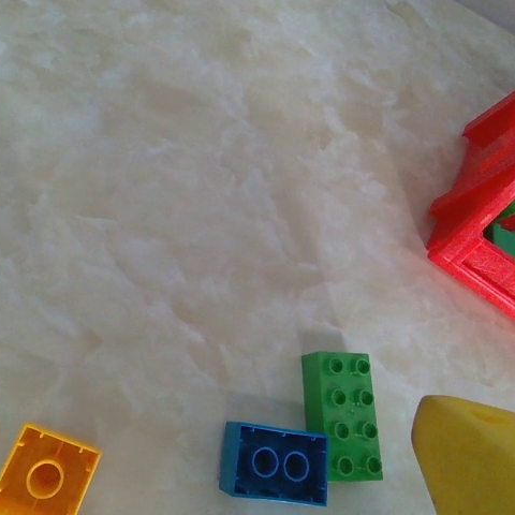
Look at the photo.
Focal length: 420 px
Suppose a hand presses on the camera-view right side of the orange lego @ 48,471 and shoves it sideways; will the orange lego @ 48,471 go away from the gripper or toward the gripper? away from the gripper
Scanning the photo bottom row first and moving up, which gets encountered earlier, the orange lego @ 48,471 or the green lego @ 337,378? the orange lego
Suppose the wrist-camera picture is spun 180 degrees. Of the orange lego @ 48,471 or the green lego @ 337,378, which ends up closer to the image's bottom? the green lego
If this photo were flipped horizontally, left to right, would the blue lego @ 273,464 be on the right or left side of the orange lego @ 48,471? left
